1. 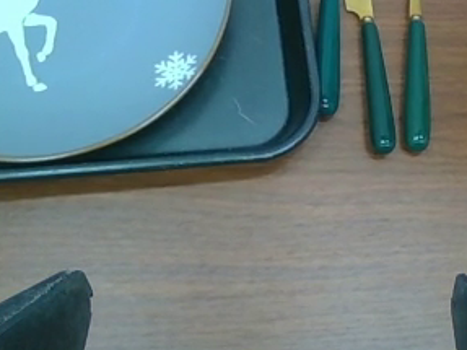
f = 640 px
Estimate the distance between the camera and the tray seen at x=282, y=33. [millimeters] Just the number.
371
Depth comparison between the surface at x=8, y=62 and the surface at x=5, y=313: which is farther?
surface at x=8, y=62
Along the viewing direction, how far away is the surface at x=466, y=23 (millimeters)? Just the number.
379
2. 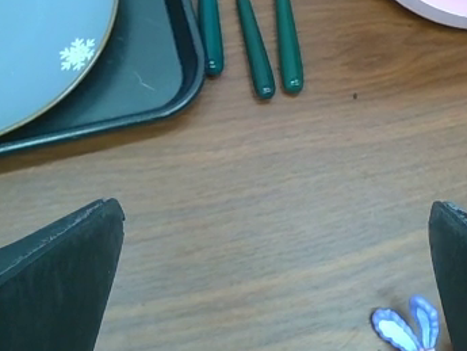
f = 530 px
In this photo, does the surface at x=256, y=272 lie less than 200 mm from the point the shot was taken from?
nope
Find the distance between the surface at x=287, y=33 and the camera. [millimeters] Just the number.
356
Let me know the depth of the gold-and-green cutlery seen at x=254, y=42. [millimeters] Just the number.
353
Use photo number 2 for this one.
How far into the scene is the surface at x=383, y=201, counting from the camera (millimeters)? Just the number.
339
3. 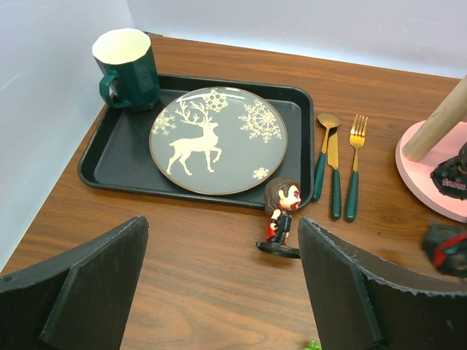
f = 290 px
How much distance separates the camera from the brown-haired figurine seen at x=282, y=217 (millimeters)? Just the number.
343
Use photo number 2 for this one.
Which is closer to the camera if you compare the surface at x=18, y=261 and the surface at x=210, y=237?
surface at x=18, y=261
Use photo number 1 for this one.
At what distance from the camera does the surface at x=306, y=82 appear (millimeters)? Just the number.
345
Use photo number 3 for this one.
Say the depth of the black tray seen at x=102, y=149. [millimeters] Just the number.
451
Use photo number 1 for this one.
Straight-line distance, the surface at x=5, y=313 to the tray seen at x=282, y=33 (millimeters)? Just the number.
284
